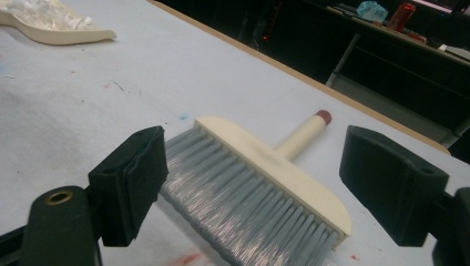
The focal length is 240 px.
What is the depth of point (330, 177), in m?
0.253
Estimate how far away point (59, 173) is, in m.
0.170
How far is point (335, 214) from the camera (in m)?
0.178
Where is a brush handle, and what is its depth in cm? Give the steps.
Pixel: (293, 146)
Edges: (298, 127), (311, 141)
Size in the image = sqrt((311 - 298)^2 + (141 - 127)^2) = 19 px
Physical size: about 2.1 cm
Distance from the camera = focal length * physical size / size in the image = 240 * 2.1 / 19 = 26.5 cm
